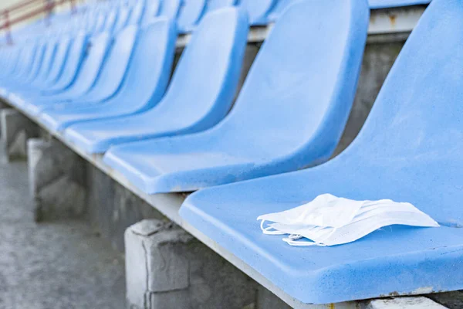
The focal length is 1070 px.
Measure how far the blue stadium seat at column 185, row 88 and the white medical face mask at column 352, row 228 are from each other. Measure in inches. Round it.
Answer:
Approx. 39 in
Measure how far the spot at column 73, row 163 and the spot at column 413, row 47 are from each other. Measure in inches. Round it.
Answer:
Approx. 55 in
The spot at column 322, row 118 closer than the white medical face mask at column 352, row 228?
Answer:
No
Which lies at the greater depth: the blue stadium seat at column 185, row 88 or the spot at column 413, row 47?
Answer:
The blue stadium seat at column 185, row 88
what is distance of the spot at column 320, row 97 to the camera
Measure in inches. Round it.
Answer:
Approx. 61 in
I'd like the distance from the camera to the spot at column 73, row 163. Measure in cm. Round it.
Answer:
Approx. 263 cm
